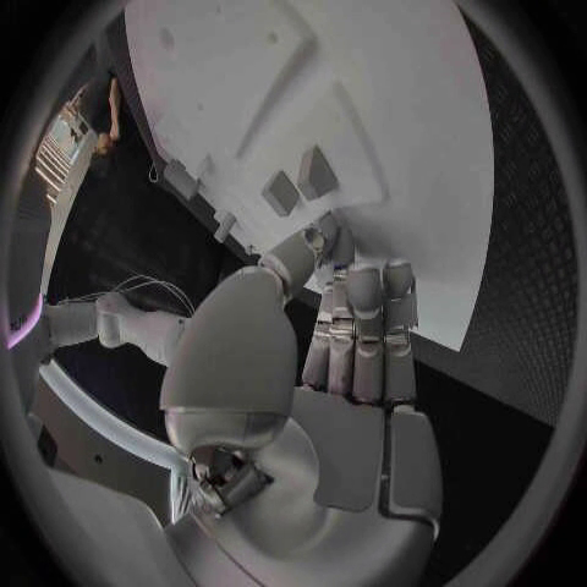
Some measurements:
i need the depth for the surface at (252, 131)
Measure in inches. 3.5 in
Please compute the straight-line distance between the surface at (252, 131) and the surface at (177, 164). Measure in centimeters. 19.4 cm
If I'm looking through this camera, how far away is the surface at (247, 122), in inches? 3.1 in
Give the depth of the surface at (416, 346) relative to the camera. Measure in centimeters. 19.7 cm
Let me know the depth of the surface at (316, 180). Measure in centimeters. 7.2 cm
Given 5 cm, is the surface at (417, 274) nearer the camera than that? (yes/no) no
